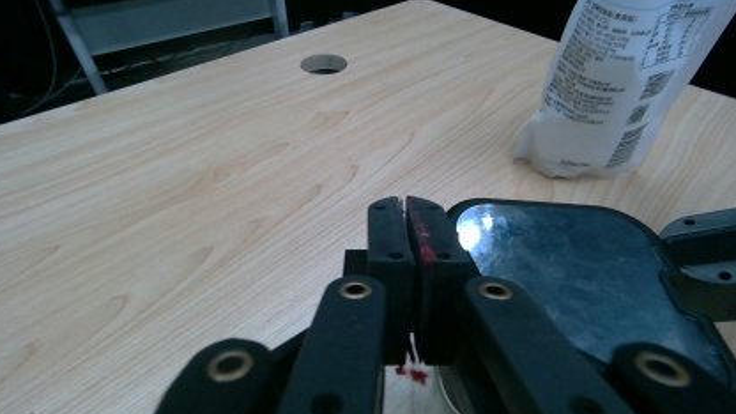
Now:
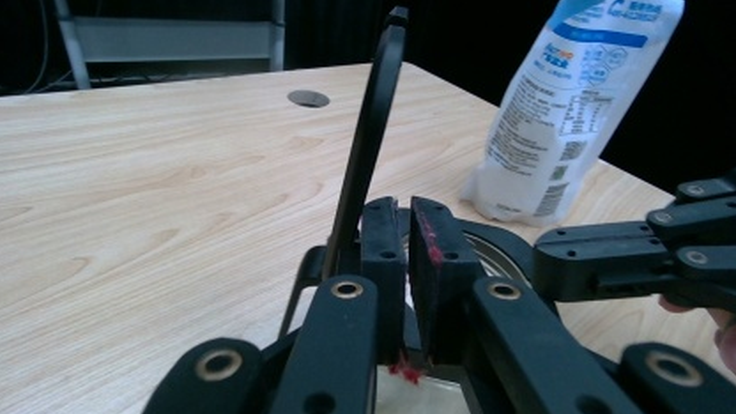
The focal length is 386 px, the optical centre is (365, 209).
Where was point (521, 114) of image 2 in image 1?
[588, 50]
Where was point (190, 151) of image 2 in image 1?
[208, 150]
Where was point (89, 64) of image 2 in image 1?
[96, 57]
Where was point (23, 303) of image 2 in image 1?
[71, 358]
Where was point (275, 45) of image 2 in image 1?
[275, 0]
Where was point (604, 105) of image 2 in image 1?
[698, 19]
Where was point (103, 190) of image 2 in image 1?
[127, 213]
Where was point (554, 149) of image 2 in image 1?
[633, 88]
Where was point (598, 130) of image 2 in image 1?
[689, 52]
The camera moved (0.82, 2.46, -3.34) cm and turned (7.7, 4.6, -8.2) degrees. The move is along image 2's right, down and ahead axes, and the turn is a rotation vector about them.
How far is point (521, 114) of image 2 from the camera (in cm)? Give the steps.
Match in image 1: (588, 50)
Lens distortion: small
Corrected for the turn = (588, 50) rotated by (-7.7, -4.6, 8.2) degrees = (556, 141)
Shift in x = 556 - 521 = 35 px
Pixels from centre = 556 - 365 = 191 px
Depth = (focal length × move right - pixels from centre × move ahead) / shift = (386 × 0.82 - 191 × (-3.34)) / 35 = (316.52 - (-637.94)) / 35 = 954.46 / 35 = 27.3 cm
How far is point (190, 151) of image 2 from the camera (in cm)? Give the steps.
Match in image 1: (208, 150)
Lens distortion: small
Corrected for the turn = (208, 150) rotated by (-7.7, -4.6, 8.2) degrees = (180, 177)
Shift in y = 177 - 151 = 26 px
Pixels from centre = 177 - 209 = -32 px
Depth = (focal length × move down - pixels from centre × move ahead) / shift = (386 × 2.46 - (-32) × (-3.34)) / 26 = (949.56 - 106.88) / 26 = 842.68 / 26 = 32.4 cm
